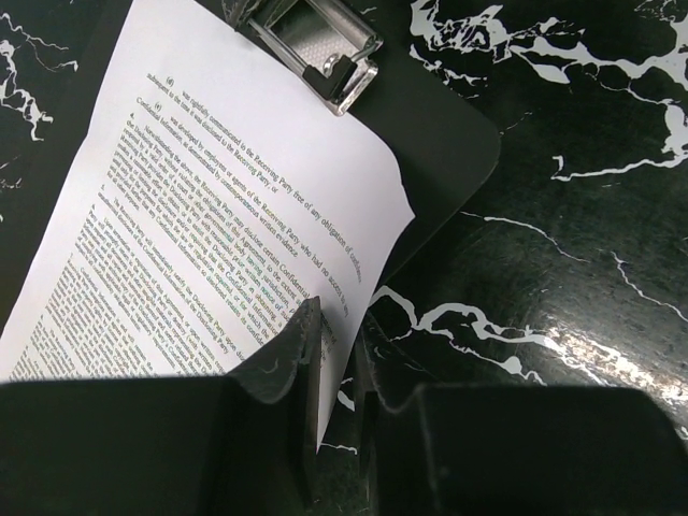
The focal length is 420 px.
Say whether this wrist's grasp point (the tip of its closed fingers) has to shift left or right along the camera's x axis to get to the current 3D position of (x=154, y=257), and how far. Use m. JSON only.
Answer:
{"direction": "left", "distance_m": 0.103}

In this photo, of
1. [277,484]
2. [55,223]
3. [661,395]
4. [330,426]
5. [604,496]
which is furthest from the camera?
[55,223]

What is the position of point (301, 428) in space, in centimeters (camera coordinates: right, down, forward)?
(-0.8, 2.9, 7.2)

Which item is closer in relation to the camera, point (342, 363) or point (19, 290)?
point (342, 363)

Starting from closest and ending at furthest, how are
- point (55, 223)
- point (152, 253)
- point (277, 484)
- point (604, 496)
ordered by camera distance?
point (604, 496)
point (277, 484)
point (152, 253)
point (55, 223)

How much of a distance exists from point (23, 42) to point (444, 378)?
38.3cm

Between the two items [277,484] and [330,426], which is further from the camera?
[330,426]

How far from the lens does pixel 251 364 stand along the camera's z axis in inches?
3.55

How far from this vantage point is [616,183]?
16.5cm

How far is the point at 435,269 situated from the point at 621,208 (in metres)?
0.076

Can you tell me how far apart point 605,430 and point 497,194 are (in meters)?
0.161

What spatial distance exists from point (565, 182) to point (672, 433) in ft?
0.528

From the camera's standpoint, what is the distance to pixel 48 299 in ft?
0.803

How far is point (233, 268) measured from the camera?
0.688 ft

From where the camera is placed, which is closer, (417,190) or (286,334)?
(286,334)

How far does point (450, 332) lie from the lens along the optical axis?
0.179m

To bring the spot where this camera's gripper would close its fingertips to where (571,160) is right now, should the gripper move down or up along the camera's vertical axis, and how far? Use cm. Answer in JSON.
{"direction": "up", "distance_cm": 6.1}

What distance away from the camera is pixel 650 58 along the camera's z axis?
0.548 ft

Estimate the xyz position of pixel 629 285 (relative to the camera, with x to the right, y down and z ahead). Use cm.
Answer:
(10.9, 0.9, 15.9)

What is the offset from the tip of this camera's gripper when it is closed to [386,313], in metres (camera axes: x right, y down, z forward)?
(0.020, 0.004, 0.041)

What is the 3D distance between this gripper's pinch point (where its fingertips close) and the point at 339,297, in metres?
0.039

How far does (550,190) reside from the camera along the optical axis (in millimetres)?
173

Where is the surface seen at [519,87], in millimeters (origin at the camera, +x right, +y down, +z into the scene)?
(77, -77, 183)

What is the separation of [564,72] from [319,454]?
0.200 meters

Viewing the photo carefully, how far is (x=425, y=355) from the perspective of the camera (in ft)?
0.597

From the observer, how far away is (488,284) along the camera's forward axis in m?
0.177

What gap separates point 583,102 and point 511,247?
68 millimetres
